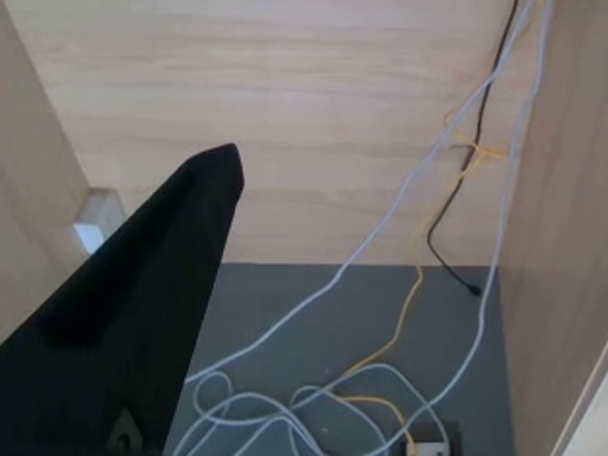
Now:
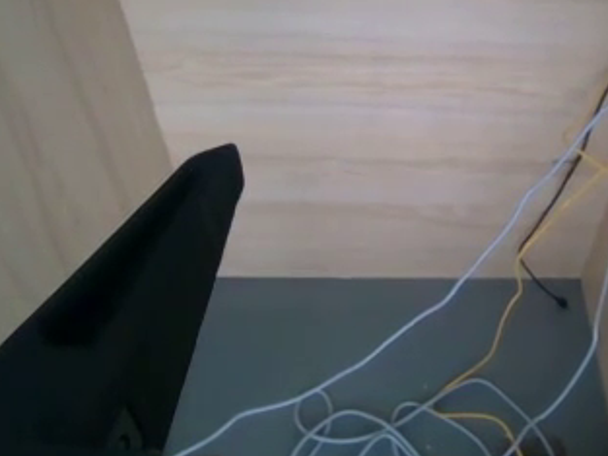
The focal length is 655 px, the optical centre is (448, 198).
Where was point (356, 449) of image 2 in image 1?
[250, 430]
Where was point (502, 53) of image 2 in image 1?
[381, 36]
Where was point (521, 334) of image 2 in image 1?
[429, 321]
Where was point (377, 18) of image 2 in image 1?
[251, 0]
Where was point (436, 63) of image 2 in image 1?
[317, 45]
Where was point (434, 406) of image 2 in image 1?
[333, 390]
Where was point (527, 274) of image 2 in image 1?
[437, 261]
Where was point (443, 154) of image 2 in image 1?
[339, 138]
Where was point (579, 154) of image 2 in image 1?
[473, 138]
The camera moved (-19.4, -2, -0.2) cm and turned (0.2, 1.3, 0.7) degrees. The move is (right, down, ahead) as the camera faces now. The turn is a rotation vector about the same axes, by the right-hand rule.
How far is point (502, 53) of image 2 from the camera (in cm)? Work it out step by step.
Match in image 1: (381, 36)
Lens distortion: small
Without the rotation = (381, 36) rotated by (-0.2, -1.3, -0.7) degrees = (364, 39)
Disparity in x = 364 - 502 = -138 px
Pixels from centre = 364 - 448 = -84 px
Depth = (focal length * move right - pixels from centre * move ahead) / disparity = (655 * (-19.4) - (-84) * (-0.2)) / (-138) = (-12707 - 16.8) / (-138) = -12723.8 / (-138) = 92.2 cm
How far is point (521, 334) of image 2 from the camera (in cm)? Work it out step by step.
Match in image 1: (429, 321)
Lens distortion: small
Without the rotation = (429, 321) rotated by (-0.2, -1.3, -0.7) degrees = (416, 324)
Disparity in x = 416 - 521 = -105 px
Pixels from centre = 416 - 448 = -32 px
Depth = (focal length * move right - pixels from centre * move ahead) / disparity = (655 * (-19.4) - (-32) * (-0.2)) / (-105) = (-12707 - 6.4) / (-105) = -12713.4 / (-105) = 121.1 cm
